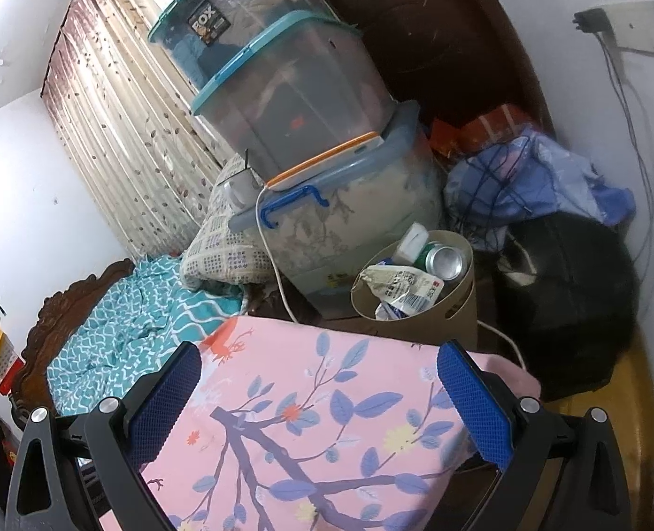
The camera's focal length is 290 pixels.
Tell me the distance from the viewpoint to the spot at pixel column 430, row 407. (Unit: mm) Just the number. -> 240
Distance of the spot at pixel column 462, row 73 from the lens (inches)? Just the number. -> 35.6
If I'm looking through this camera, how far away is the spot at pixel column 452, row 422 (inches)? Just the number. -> 8.4
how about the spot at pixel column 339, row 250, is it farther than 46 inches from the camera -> no
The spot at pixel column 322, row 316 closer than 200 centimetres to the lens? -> yes
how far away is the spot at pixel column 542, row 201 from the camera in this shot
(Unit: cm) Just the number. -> 56.2
